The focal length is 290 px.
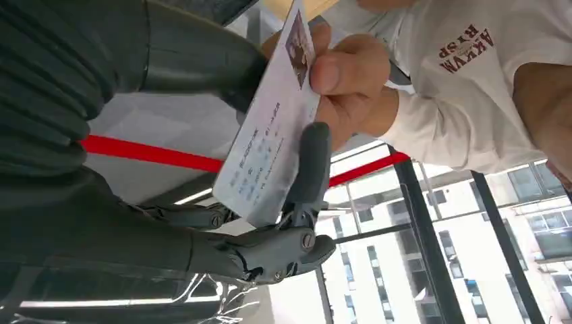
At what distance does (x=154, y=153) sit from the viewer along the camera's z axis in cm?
77.5

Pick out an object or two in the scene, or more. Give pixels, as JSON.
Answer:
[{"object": "card", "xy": [270, 129]}]
